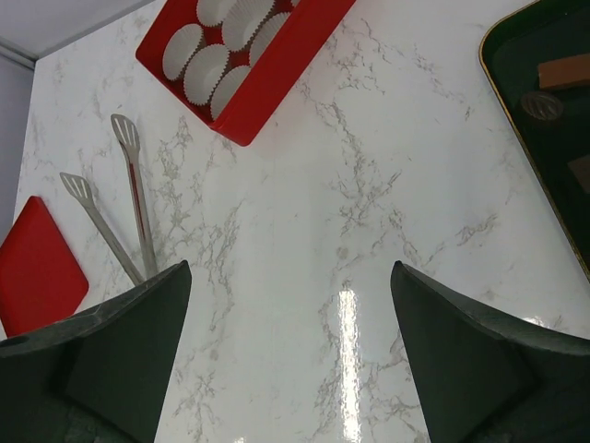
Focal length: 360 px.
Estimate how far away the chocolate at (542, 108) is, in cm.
29.8
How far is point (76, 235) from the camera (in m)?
0.580
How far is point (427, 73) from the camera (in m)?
0.350
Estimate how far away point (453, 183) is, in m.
0.323
